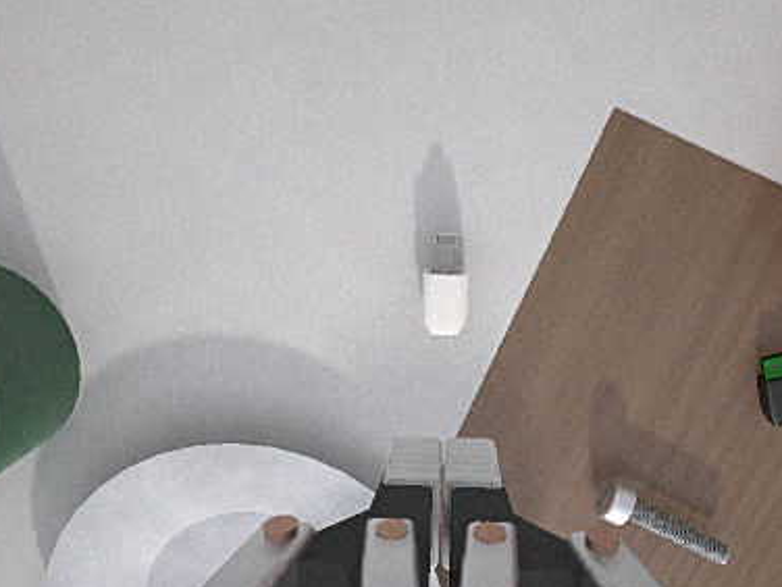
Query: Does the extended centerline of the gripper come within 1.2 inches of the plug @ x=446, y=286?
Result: Yes.
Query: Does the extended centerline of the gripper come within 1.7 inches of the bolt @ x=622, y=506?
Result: No.
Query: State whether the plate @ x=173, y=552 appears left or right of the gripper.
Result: Left.
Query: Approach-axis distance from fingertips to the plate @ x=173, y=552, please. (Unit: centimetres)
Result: 13.7 centimetres.
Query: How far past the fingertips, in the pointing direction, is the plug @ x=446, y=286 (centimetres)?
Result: 12.2 centimetres.
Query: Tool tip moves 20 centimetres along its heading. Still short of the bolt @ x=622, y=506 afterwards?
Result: No.
